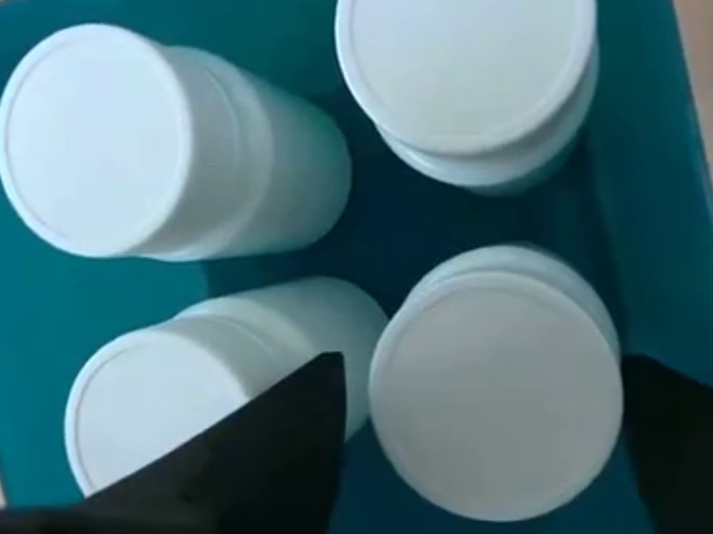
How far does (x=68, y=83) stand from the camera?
0.100 metres

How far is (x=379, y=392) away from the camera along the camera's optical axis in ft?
0.289

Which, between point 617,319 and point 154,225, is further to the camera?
point 617,319

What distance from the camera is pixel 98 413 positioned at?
0.103 m

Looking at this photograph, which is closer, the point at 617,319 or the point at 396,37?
the point at 396,37

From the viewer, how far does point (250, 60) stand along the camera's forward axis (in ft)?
0.551

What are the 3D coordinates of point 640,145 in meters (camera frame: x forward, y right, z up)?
(0.141, 0.068, 0.029)

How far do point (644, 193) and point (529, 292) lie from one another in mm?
78

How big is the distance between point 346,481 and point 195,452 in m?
0.106

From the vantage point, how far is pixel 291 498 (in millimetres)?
76

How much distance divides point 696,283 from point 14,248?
0.487 feet

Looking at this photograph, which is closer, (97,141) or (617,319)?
(97,141)

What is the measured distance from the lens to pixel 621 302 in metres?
0.145

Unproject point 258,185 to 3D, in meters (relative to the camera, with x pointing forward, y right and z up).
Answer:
(0.113, -0.017, 0.014)

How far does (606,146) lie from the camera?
14.3cm

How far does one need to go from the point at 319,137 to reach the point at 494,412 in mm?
81

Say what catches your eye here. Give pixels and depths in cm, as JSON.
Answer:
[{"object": "cap", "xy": [492, 381], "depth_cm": 8.3}]

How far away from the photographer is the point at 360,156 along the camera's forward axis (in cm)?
16.0
